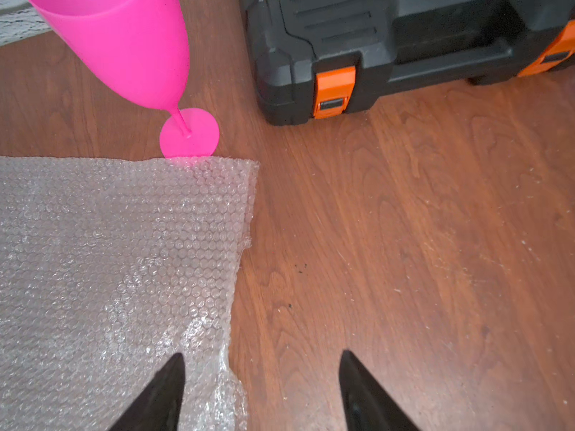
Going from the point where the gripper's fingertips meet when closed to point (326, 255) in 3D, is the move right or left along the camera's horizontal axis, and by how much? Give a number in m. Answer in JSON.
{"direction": "right", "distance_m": 0.048}

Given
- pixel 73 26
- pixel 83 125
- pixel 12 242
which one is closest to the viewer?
pixel 73 26

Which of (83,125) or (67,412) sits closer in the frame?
(67,412)

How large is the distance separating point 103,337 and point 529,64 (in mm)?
499

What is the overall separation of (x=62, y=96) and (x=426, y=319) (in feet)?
1.665

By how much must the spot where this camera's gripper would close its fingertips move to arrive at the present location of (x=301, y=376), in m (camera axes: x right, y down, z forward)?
(0.021, 0.090, 0.135)

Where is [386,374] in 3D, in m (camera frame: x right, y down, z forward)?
(0.090, 0.138, 0.231)

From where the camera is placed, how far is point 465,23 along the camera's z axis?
0.260 metres

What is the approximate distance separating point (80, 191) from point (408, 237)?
0.374 metres

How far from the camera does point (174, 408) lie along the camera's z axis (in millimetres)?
77

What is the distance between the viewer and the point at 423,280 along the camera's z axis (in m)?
0.251

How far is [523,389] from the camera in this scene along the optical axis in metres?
0.230

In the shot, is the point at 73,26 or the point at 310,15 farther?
the point at 310,15

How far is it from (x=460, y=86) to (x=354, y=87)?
0.148 metres

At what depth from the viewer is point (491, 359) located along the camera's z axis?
236 mm

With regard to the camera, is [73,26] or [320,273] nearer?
[73,26]

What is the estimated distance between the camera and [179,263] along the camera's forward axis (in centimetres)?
24.9

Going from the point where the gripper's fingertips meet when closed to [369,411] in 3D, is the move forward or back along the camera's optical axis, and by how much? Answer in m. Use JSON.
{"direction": "back", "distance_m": 0.025}

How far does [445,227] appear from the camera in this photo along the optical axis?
0.264 m

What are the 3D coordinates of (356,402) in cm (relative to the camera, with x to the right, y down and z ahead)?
(2.1, 5.6, 7.8)

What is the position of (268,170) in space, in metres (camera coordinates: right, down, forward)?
(-0.023, -0.047, 0.277)

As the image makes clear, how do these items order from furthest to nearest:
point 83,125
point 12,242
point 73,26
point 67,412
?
point 83,125
point 12,242
point 67,412
point 73,26

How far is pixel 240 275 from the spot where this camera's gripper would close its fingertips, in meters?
0.160

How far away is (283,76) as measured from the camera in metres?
0.220

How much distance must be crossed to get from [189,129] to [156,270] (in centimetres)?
15.6

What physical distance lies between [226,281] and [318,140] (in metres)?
0.180

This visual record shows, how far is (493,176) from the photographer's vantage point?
0.277m
